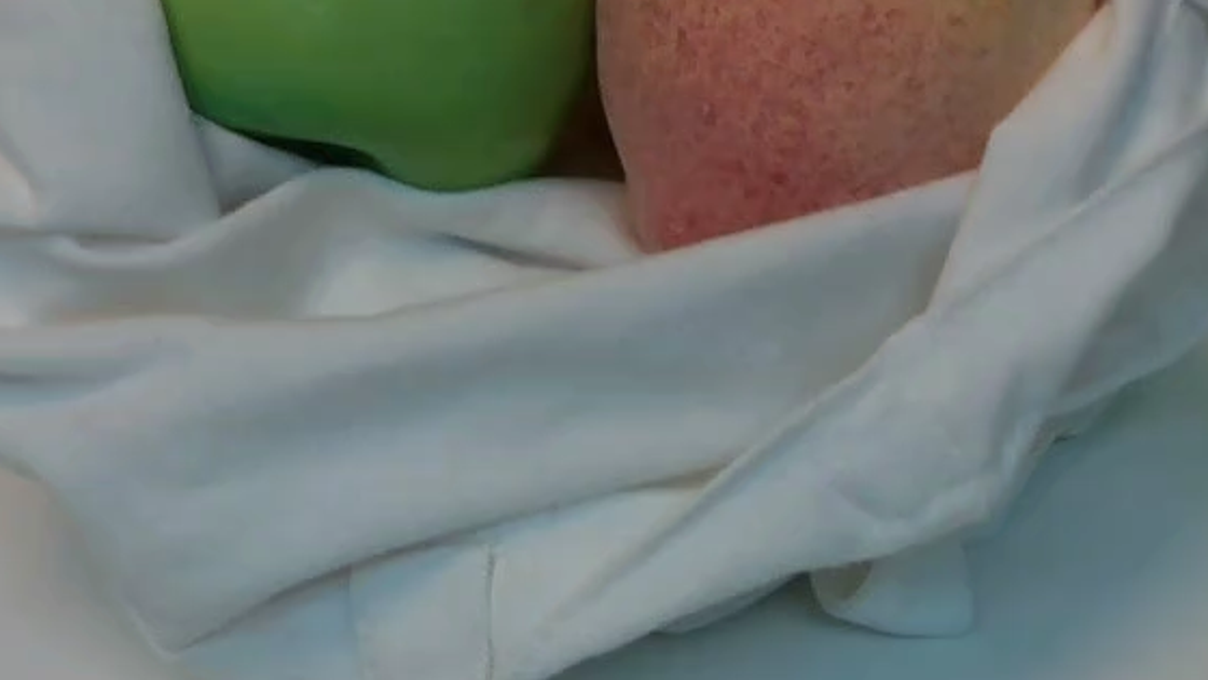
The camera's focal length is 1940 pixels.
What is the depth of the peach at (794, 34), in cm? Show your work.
Actual span ≈ 6.9 cm
Opposite edges: (598, 34), (1073, 34)
Span in pixels = 1073 − 598 = 475 px
Distance from the camera = focal length × actual span / span in pixels = 1940 × 6.9 / 475 = 28.2 cm
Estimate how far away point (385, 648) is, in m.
0.300
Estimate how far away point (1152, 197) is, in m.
0.283
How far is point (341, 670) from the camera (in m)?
0.307
